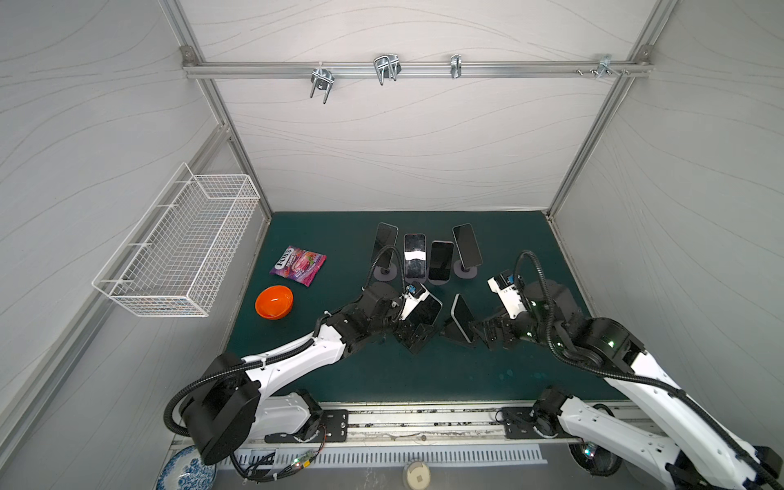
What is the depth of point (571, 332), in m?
0.495
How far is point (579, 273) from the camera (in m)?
1.119
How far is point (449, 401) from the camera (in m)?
0.797
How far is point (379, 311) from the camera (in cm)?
63.5
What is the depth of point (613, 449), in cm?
56.0
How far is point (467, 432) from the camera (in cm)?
74.5
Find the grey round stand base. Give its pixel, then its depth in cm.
(380, 273), 105.5 cm
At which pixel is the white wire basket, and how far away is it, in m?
(186, 245), 0.728 m
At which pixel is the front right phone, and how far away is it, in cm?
(458, 307), 77.9 cm
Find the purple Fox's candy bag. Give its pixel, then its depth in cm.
(297, 265), 104.3 cm
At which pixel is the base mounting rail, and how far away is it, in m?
(415, 423), 0.767 m
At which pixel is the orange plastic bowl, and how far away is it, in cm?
(275, 301), 95.1 cm
